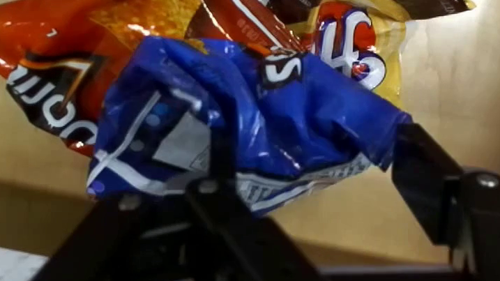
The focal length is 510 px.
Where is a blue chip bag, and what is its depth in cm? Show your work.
Position in the image: (201, 90)
Edge pixels: (102, 112), (393, 143)
Span in the image = sqrt((393 - 102)^2 + (143 - 112)^2) = 293 px
Real span ≈ 9.9 cm
Distance = focal length * real span / span in the image = 510 * 9.9 / 293 = 17.2 cm
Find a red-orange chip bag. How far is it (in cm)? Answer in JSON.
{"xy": [55, 38], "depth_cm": 21.9}
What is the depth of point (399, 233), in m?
0.300
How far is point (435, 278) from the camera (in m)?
0.096
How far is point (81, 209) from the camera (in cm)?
30.6
